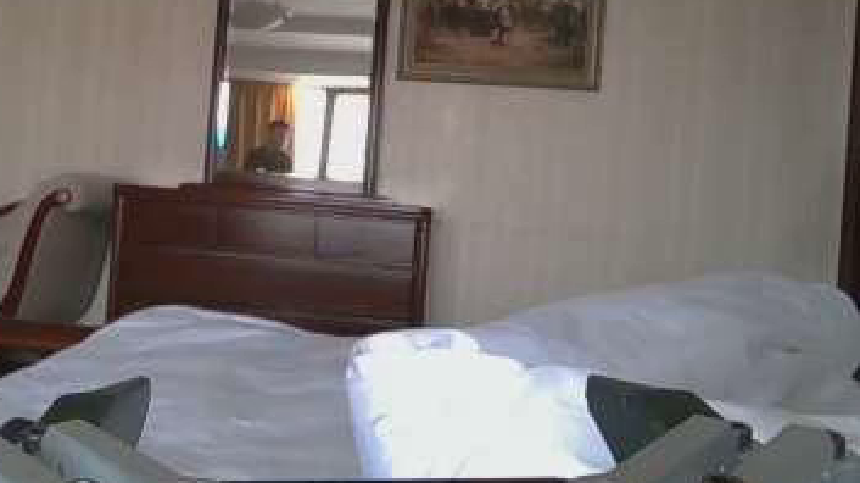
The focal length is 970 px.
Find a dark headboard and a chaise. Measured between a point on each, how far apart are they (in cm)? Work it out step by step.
Dark headboard: pixel (305, 259), depth ≈ 330.1 cm
Chaise: pixel (25, 259), depth ≈ 315.7 cm
Gap across the image ≈ 91.7 cm
Depth gap = 330.1 − 315.7 = 14.4 cm
Straight-line distance = √(gap across the image² + depth gap²) = √(91.7² + 14.4²) = 92.8 cm
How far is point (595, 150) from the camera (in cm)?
360.2
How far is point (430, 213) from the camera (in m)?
3.259
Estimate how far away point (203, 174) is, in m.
3.788
